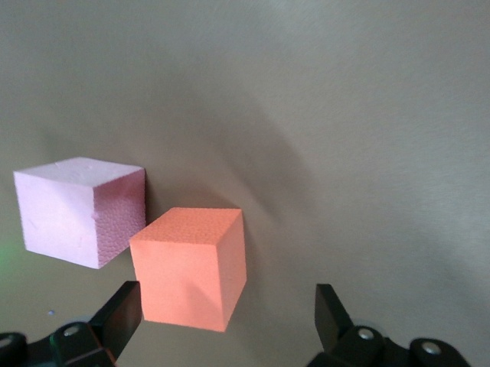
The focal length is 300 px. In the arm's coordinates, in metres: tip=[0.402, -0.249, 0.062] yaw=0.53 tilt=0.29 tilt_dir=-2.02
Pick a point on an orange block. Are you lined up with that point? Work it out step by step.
Orange block: at (192, 267)
Going straight down, the gripper lands at: (255, 244)
Offset right in the image ≈ -0.027 m
Offset up in the image ≈ 0.010 m (measured in the arm's xy plane; from this camera angle, the point appears below the landing spot)
Image right, in the arm's axes = (cos(yaw), sin(yaw)) = (cos(0.53), sin(0.53)) = (0.863, 0.506)
Image up, in the arm's axes = (-sin(yaw), cos(yaw)) = (-0.506, 0.863)
Move = offset right × image right + offset up × image up = -0.027 × (0.863, 0.506) + 0.010 × (-0.506, 0.863) = (-0.028, -0.005) m
Goal = tip + move = (0.402, -0.249) + (-0.028, -0.005) = (0.374, -0.254) m
Distance to move = √((-0.028)² + (-0.005)²) = 0.028 m
Lined up (within 0.02 m)? 0.028 ≥ 0.02, so no
